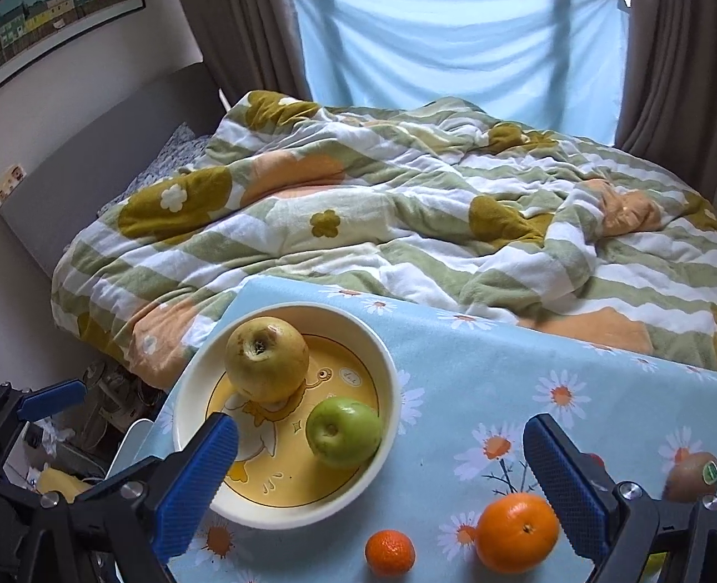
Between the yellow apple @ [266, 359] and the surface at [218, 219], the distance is 68.5 centimeters.
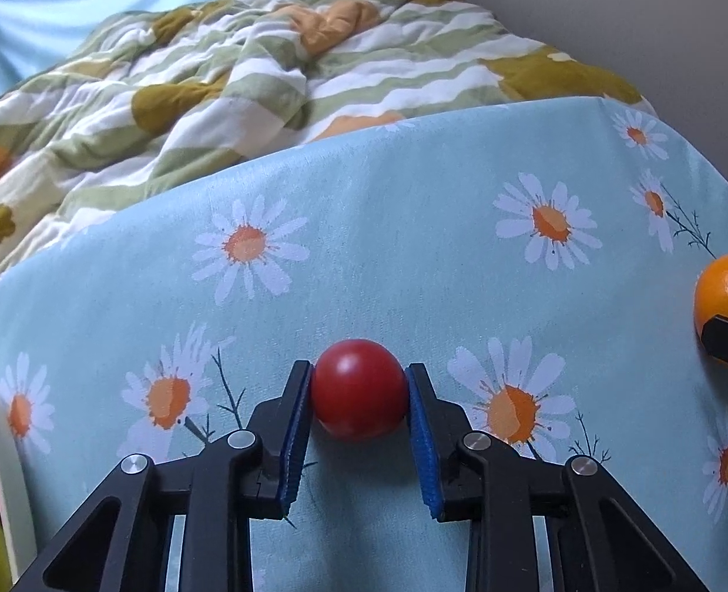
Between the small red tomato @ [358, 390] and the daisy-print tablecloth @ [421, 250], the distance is 7.5 centimeters.
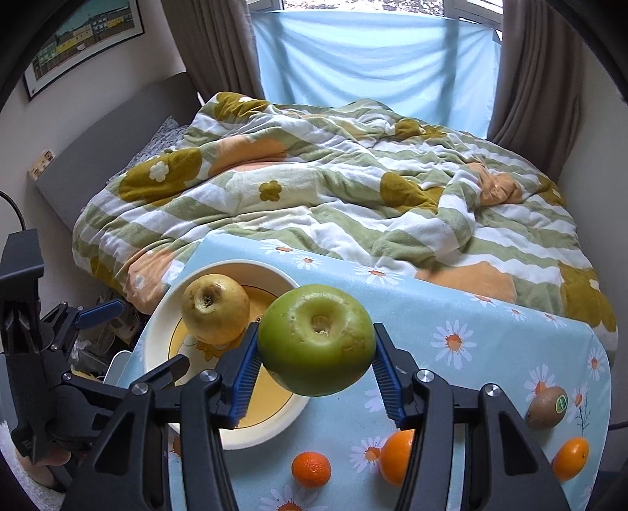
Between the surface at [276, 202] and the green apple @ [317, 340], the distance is 59.6 centimeters.
